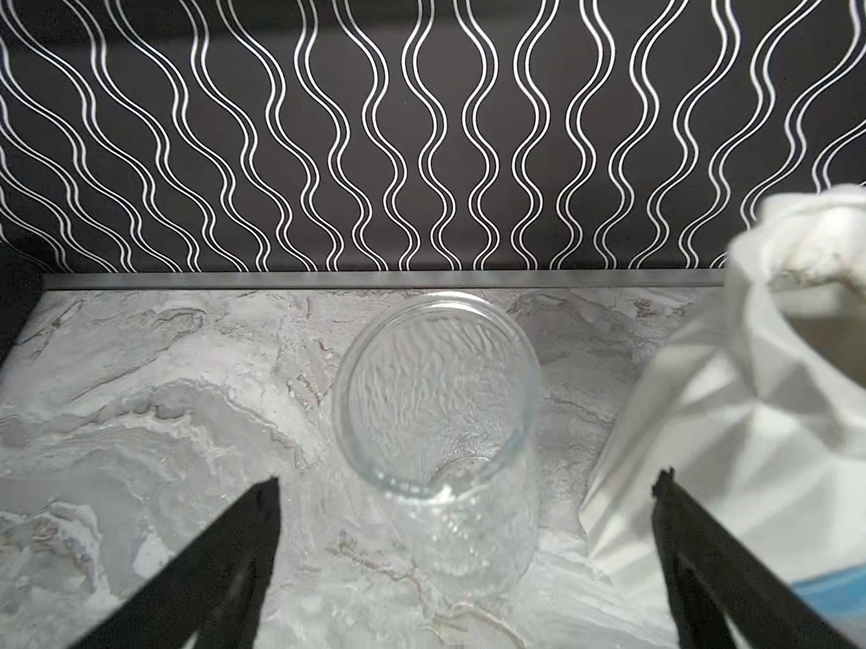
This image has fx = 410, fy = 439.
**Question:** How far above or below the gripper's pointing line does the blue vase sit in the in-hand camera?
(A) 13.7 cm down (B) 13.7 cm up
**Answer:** (A)

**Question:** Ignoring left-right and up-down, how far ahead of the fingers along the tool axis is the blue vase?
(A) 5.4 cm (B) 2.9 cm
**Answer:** (A)

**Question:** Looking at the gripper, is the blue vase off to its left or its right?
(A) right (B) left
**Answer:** (A)

